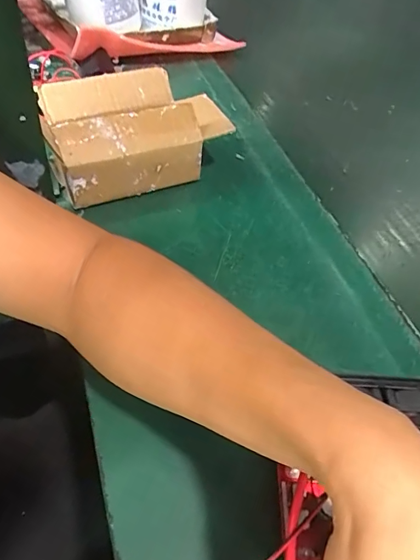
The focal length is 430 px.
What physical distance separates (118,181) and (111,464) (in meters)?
0.269

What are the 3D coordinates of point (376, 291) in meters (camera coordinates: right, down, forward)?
(0.155, 0.011, 0.401)

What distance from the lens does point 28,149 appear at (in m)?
0.327

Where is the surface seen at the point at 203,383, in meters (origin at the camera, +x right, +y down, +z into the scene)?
(-0.003, 0.051, 0.213)

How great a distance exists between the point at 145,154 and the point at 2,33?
0.177 m

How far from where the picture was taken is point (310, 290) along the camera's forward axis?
0.395 m

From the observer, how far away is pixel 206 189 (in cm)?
49.9

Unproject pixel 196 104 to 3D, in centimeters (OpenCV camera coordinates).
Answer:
(-1.4, -18.8, 46.2)

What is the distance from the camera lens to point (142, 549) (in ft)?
0.878

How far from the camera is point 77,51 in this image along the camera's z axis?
0.633 m

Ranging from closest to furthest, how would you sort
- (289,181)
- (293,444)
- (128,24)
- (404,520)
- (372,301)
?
(404,520) → (293,444) → (372,301) → (289,181) → (128,24)

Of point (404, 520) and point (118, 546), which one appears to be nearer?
point (404, 520)

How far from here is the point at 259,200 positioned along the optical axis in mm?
485

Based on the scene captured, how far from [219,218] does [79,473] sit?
12.06 inches

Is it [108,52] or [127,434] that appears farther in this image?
[108,52]

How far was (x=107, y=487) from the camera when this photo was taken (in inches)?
11.19

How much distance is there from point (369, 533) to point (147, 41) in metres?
0.662

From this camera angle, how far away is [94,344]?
27.0 centimetres

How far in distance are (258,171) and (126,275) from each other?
293 millimetres

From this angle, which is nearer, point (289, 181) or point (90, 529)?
point (90, 529)

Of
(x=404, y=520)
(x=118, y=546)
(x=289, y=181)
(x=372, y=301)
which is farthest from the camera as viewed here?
(x=289, y=181)

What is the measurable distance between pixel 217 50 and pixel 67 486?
667mm

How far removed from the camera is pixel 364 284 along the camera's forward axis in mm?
403
